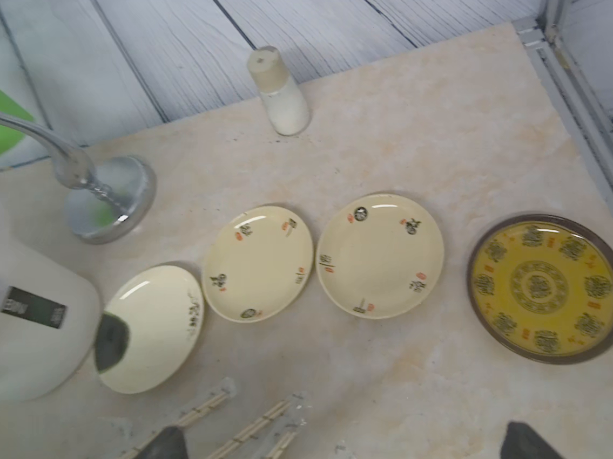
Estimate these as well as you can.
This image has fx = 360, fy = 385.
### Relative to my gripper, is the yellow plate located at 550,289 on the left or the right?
right

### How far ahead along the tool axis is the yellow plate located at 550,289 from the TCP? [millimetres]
around 240 mm

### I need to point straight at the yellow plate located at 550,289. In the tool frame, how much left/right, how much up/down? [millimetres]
right 202 mm and down 130 mm

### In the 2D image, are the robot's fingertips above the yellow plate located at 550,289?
no

